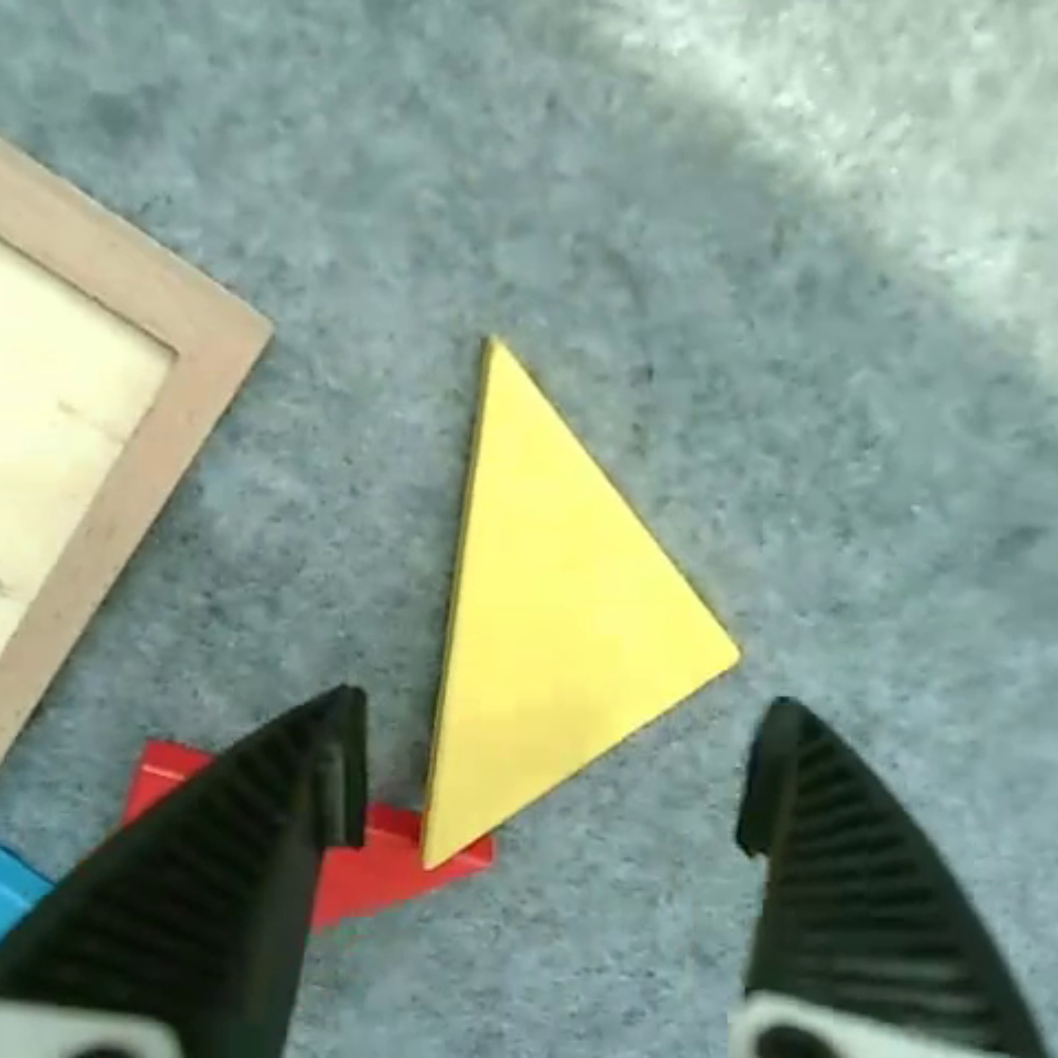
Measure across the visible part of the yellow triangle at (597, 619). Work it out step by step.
True size: about 4.6 cm
Edge pixels: (454, 601), (727, 637)
Apparent size = sqrt((727 - 454)^2 + (637 - 601)^2) = 275 px
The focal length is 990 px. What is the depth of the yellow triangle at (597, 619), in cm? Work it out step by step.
Depth = focal length * true size / apparent size = 990 * 4.6 / 275 = 16.6 cm
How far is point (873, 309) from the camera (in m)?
0.149
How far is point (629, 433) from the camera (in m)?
0.158
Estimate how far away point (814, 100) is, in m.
0.138
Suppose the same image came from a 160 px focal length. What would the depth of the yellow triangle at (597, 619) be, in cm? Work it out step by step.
Depth = focal length * true size / apparent size = 160 * 4.6 / 275 = 2.7 cm
